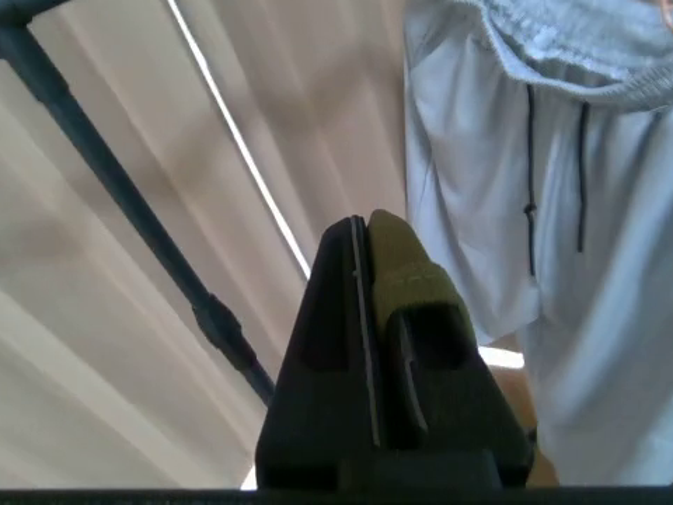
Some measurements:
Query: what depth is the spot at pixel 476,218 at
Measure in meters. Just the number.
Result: 0.542
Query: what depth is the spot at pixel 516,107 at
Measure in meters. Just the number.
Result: 0.425
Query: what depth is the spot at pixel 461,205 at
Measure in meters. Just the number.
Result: 0.545
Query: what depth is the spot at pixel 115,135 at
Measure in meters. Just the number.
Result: 0.491
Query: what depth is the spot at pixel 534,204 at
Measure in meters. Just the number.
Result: 0.467
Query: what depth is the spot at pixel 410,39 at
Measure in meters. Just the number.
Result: 0.469
